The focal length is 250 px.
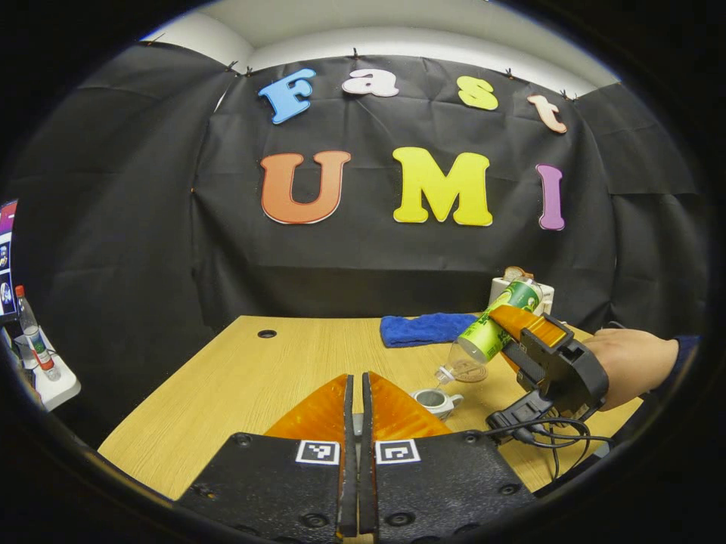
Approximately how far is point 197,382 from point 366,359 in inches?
13.97

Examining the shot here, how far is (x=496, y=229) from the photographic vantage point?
0.721 meters

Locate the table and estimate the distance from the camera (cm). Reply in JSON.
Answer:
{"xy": [234, 392], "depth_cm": 32.2}

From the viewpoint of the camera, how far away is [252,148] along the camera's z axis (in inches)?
28.02

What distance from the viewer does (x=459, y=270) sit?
739 millimetres

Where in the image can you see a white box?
(501, 287)

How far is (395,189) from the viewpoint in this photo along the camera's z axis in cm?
73.2

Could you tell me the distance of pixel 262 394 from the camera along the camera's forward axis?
333mm

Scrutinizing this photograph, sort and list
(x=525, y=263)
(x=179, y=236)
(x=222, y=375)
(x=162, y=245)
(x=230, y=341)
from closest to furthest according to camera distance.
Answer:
(x=222, y=375)
(x=230, y=341)
(x=162, y=245)
(x=179, y=236)
(x=525, y=263)

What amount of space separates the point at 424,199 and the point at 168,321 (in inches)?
37.49

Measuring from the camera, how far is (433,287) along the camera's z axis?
0.748 metres

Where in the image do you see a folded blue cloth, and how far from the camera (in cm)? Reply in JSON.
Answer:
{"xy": [423, 329], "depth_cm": 60.5}

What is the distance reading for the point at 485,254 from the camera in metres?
0.732

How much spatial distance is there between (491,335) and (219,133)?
1087 millimetres

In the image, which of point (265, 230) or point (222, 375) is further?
point (265, 230)

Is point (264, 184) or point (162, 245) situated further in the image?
point (264, 184)

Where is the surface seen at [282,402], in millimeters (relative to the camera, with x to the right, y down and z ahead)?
(-128, 238, 320)

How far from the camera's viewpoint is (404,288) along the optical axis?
74.9 cm

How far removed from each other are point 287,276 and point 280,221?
0.205 m

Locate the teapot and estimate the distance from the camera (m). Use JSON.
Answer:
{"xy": [435, 401], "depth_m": 0.276}

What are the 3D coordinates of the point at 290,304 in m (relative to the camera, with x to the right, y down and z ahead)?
(-0.235, 0.121, 0.756)
